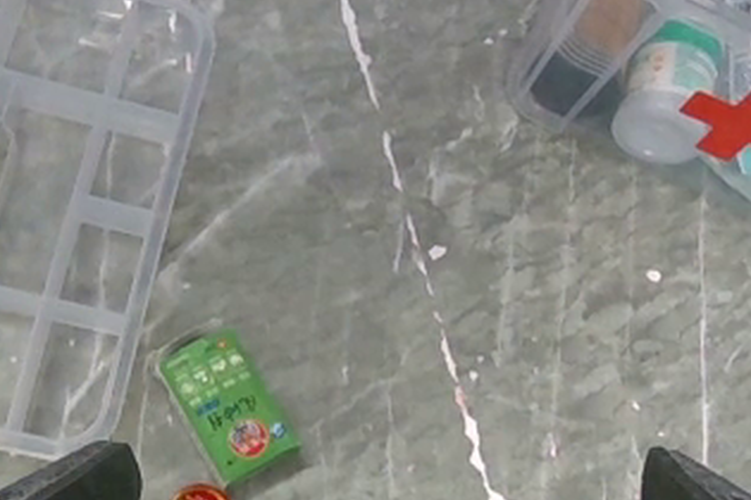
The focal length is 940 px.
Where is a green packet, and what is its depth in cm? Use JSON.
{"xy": [218, 389], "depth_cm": 36.7}
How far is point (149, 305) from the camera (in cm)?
39.0
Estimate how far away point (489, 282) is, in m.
0.437
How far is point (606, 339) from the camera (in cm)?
44.7
